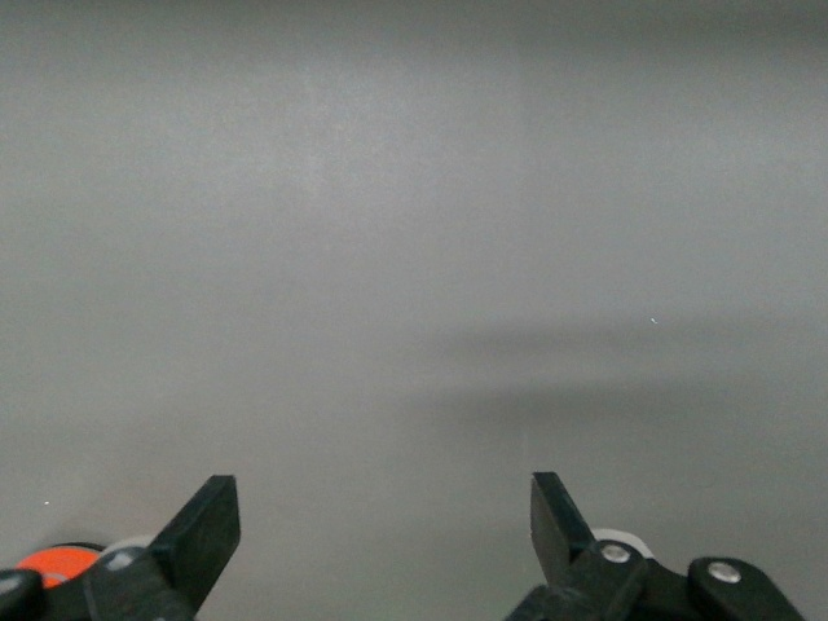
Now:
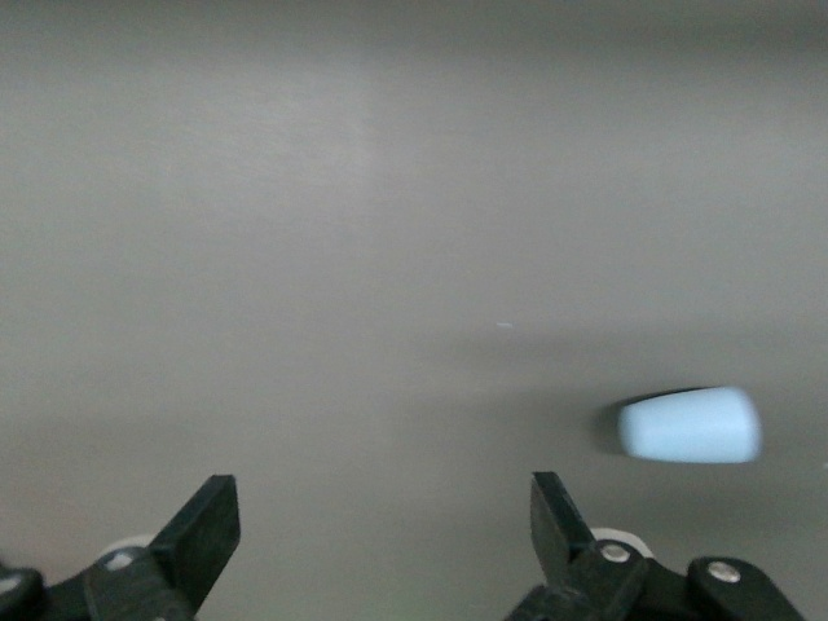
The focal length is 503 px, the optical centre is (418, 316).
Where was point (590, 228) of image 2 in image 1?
[747, 220]
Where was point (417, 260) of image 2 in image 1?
[569, 257]
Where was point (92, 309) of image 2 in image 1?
[235, 313]
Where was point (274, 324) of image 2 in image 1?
[421, 324]
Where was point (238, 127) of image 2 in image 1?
[390, 124]
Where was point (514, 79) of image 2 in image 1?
[675, 69]
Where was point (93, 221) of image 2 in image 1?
[239, 223]
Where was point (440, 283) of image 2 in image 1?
[592, 280]
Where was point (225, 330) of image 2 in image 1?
[371, 331]
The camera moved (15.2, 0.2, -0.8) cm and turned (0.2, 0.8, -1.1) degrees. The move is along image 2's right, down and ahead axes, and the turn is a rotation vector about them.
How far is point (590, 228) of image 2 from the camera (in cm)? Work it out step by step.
In image 1: (747, 220)
Lens distortion: small
With the camera's turn undone = (747, 220) rotated by (-0.2, -0.8, 1.1) degrees = (739, 229)
Parallax in x = 739 - 590 = 149 px
Pixels from centre = 739 - 418 = 321 px
Depth = (focal length · move right - pixels from centre · move ahead) / parallax = (503 · 15.2 - 321 · (-0.8)) / 149 = (7645.6 - (-256.8)) / 149 = 7902.4 / 149 = 53.0 cm
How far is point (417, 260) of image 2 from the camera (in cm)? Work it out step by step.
In image 1: (569, 257)
Lens distortion: small
With the camera's turn undone = (569, 257) rotated by (-0.2, -0.8, 1.1) degrees = (562, 262)
Parallax in x = 562 - 417 = 145 px
Pixels from centre = 562 - 418 = 144 px
Depth = (focal length · move right - pixels from centre · move ahead) / parallax = (503 · 15.2 - 144 · (-0.8)) / 145 = (7645.6 - (-115.2)) / 145 = 7760.8 / 145 = 53.5 cm
